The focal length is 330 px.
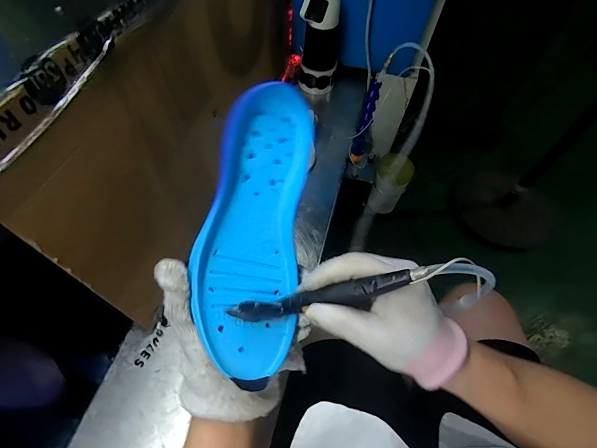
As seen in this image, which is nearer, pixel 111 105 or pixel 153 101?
pixel 111 105

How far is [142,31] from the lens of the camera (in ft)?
1.089

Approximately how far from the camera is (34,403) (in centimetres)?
44.5

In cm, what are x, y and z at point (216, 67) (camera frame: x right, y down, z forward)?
(-12.0, -23.0, 49.2)

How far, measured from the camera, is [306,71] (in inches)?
28.87

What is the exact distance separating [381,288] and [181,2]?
1.275ft

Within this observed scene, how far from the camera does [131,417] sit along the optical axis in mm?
420

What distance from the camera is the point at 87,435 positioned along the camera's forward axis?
40.8cm

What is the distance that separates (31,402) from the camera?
1.456 feet

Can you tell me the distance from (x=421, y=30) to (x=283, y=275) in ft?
2.097

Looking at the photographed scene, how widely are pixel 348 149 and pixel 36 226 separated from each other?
0.532 metres

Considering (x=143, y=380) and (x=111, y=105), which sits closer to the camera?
(x=111, y=105)

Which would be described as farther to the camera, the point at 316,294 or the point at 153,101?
the point at 153,101

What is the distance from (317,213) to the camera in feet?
1.974

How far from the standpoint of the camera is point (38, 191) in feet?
0.866

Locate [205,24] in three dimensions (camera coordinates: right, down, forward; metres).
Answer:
(-0.123, -0.264, 0.444)

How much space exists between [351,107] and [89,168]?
683mm

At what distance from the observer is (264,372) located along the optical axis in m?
0.272

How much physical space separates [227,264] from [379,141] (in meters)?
0.778

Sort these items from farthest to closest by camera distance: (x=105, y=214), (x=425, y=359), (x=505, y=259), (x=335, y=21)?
1. (x=505, y=259)
2. (x=335, y=21)
3. (x=105, y=214)
4. (x=425, y=359)

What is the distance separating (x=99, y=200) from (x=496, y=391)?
0.378 metres

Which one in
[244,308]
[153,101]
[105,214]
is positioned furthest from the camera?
[153,101]

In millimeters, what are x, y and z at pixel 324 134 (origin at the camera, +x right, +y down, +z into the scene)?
(54, -189, 707)
